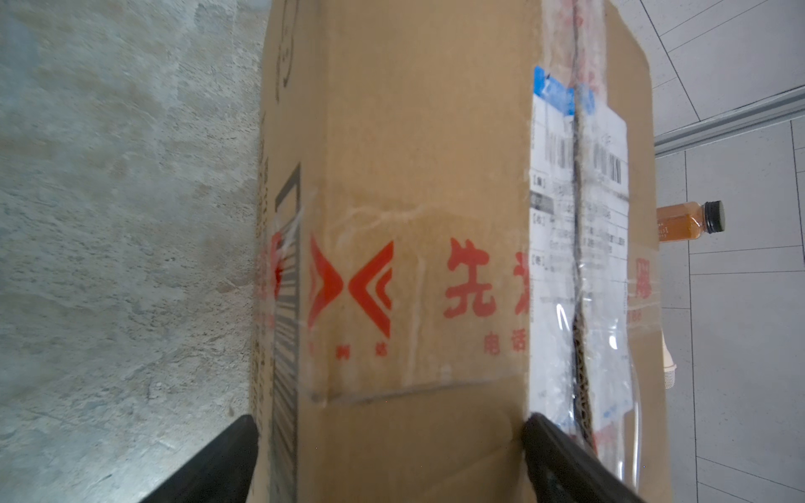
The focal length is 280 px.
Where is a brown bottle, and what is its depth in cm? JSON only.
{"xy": [683, 221], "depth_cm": 41.6}
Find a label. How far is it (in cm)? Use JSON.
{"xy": [602, 147], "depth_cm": 12.2}
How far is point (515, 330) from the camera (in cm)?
8.9
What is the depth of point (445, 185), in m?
0.07
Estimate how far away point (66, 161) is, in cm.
12.2
